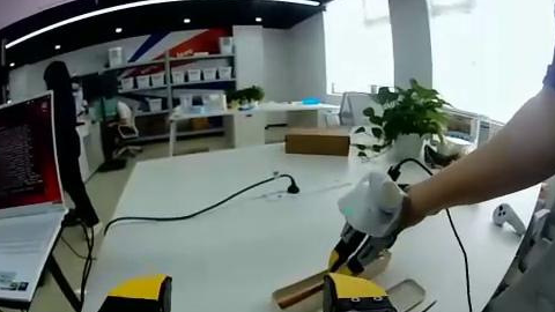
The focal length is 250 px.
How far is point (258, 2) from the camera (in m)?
4.743
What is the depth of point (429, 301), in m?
0.284
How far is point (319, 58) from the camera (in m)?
4.865
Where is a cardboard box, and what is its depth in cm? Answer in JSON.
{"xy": [302, 140], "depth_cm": 110.8}
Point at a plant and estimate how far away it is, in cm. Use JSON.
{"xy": [412, 111], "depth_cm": 91.7}
